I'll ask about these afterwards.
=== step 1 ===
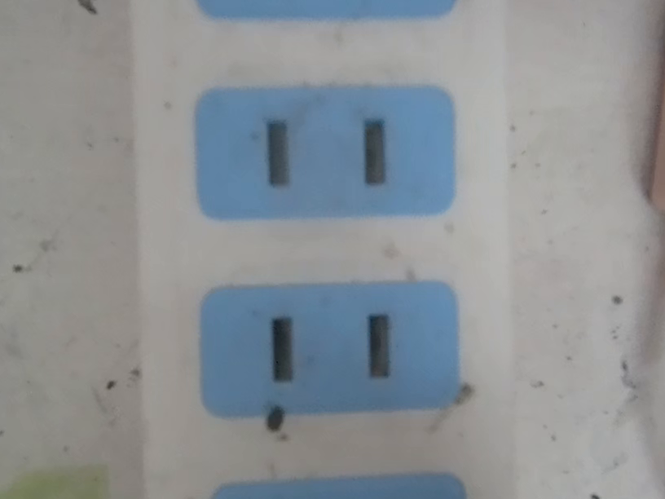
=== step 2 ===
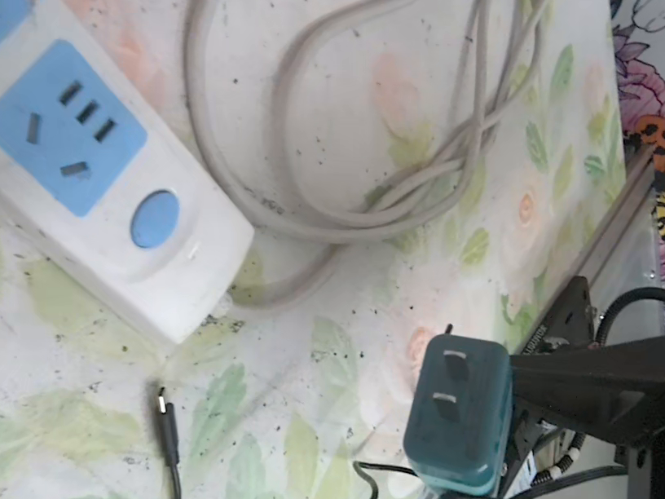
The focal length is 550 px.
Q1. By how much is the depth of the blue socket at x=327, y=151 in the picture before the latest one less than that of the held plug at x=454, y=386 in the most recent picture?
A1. 96 mm

